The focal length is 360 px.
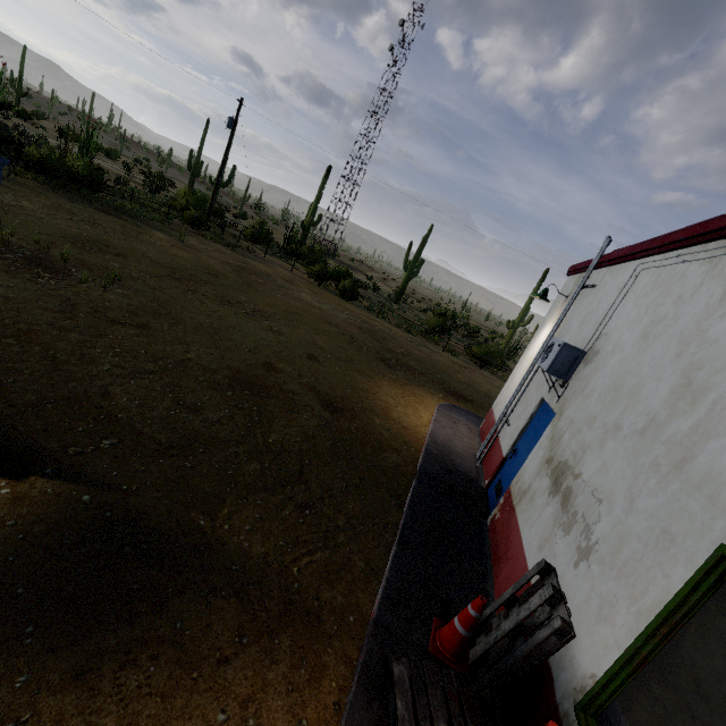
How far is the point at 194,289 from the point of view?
11.5 meters

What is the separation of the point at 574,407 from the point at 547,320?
15.9ft

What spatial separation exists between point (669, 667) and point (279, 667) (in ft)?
8.79

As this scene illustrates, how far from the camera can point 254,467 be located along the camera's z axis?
16.4 feet

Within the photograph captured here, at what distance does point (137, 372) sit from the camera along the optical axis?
19.3 ft

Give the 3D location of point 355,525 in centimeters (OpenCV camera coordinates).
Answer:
(-10, 215, 480)

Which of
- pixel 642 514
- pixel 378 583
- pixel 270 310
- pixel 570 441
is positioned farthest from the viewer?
pixel 270 310

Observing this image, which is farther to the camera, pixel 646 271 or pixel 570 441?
pixel 646 271

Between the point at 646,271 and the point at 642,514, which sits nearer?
the point at 642,514

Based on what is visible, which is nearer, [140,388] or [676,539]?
[676,539]

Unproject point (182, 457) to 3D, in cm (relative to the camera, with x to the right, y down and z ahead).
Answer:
(-229, 120, 459)

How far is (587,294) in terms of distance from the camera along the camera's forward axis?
721 cm

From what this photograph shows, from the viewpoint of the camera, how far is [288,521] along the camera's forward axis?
435cm

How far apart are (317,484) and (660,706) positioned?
393 centimetres

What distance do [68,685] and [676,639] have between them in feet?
12.6

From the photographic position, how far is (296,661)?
301 cm

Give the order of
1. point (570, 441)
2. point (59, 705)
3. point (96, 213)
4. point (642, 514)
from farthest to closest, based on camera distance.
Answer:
point (96, 213)
point (570, 441)
point (642, 514)
point (59, 705)

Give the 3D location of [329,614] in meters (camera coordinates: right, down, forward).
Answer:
(-0.32, 2.44, 3.52)

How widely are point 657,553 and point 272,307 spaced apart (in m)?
12.7

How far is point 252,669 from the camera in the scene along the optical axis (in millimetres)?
2789

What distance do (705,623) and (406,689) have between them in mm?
2226

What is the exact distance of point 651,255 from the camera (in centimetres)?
516

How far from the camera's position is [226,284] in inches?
551
